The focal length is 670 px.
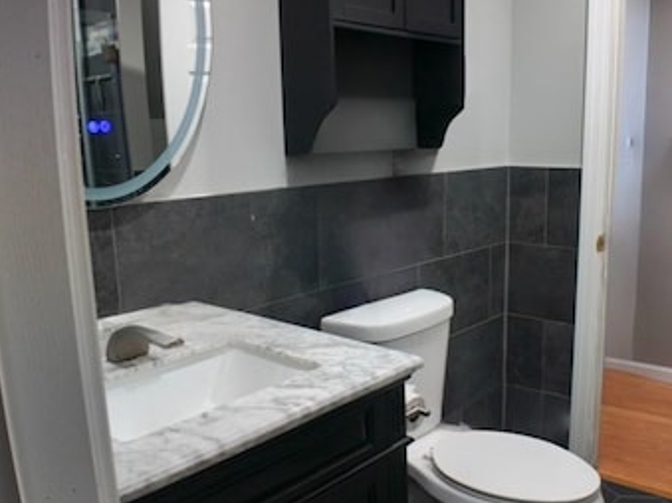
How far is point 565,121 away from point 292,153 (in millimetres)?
1073

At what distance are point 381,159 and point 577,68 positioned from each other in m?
0.80

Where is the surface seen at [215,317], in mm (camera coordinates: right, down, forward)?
(-263, 148, 1517)

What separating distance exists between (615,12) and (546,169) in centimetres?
56

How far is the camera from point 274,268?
1740mm

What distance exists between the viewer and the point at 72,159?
1.93 feet

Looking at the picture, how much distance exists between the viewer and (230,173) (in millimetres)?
1631

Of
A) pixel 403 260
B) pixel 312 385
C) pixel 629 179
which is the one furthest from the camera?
pixel 629 179

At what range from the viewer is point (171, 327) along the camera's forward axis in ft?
4.75

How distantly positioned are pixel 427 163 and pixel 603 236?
720 millimetres

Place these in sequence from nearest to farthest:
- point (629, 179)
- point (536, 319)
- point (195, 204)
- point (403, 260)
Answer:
1. point (195, 204)
2. point (403, 260)
3. point (536, 319)
4. point (629, 179)

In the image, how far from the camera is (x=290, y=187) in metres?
1.76

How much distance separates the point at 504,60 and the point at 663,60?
125cm

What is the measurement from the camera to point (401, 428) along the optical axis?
1305mm

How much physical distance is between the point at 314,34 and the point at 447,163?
0.73 metres

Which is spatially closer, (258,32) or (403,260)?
(258,32)

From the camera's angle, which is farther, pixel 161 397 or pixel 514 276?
pixel 514 276

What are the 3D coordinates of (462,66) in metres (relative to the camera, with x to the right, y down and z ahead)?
(0.37, -0.54, 1.95)

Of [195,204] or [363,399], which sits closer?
[363,399]

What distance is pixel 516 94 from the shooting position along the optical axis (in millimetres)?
2371

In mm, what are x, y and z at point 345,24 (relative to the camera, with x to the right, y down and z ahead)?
(27, -538, 1608)

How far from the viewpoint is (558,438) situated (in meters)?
2.46

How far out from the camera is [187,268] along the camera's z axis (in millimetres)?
1567
